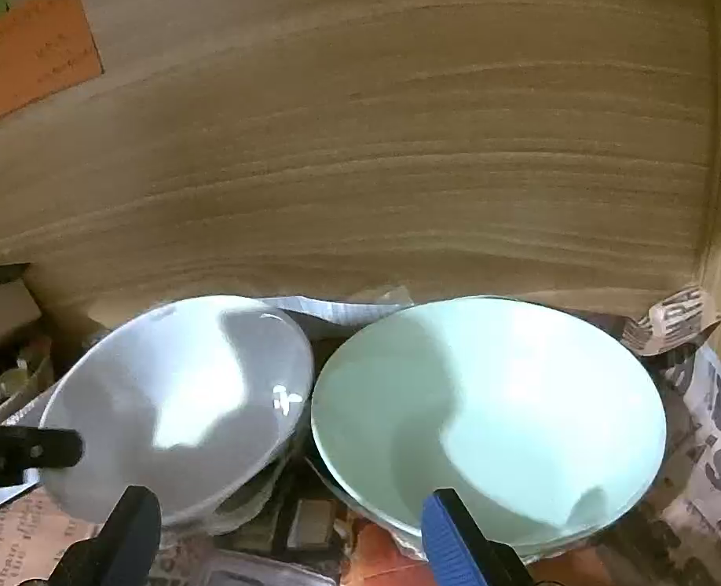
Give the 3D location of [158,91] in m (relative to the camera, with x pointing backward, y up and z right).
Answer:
(-0.223, 0.110, -0.099)

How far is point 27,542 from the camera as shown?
189 mm

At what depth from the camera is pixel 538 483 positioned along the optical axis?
198 millimetres

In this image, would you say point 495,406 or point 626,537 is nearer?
point 626,537

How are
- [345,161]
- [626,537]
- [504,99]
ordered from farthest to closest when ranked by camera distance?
[345,161]
[504,99]
[626,537]

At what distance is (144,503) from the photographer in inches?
3.60

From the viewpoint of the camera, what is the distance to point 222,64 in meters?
0.22

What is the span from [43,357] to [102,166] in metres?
0.13

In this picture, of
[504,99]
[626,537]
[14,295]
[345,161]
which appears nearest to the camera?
[626,537]

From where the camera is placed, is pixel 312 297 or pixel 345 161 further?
pixel 312 297

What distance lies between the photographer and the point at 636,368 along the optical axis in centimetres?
18.8

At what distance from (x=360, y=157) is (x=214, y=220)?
89mm

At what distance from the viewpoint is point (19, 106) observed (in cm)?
22.2

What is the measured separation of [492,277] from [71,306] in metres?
0.28

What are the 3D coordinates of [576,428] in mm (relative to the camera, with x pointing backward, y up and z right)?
(-204, -58, 102)

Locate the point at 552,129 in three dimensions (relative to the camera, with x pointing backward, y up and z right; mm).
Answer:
(-220, 84, 96)

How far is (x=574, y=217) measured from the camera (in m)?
0.24

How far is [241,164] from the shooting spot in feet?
0.80

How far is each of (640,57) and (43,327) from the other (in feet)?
1.33

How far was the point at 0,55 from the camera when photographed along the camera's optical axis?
0.669 feet

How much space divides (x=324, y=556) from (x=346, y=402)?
6.7cm

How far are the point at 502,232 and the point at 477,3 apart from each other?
0.12 metres

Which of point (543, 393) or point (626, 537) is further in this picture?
point (543, 393)
